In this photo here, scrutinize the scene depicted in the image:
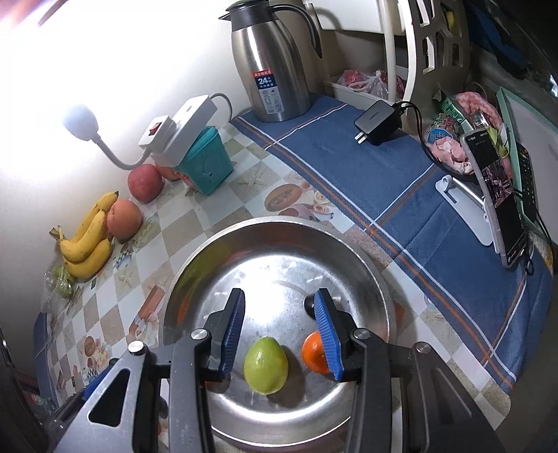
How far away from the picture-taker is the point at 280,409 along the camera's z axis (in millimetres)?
158

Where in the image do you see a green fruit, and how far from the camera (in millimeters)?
(266, 366), 154 millimeters

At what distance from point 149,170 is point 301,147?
0.941 ft

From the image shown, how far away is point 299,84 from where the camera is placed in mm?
335

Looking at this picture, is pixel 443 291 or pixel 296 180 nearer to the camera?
pixel 443 291

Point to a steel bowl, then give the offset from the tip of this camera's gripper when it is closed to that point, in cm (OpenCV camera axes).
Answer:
(279, 227), offset (0.1, -5.0, 9.5)

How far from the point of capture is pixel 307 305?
18.9 centimetres

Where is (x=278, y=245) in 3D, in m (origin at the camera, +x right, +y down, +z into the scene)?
(0.001, 0.007, 0.236)

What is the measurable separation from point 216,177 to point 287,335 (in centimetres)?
24.9

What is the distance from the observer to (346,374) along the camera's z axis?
6.1 centimetres

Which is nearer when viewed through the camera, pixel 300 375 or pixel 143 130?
pixel 300 375

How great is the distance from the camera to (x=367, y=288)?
17.6 cm

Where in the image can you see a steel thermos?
(272,63)

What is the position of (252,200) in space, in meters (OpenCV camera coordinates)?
(-0.035, -0.054, 0.292)

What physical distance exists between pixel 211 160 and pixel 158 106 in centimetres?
22.4

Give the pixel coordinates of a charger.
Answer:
[377,122]

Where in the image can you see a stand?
[469, 218]

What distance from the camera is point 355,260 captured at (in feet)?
0.609

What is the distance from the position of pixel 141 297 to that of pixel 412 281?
0.352 meters

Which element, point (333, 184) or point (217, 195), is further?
point (217, 195)

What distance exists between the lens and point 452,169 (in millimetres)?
217

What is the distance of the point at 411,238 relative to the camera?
207 millimetres
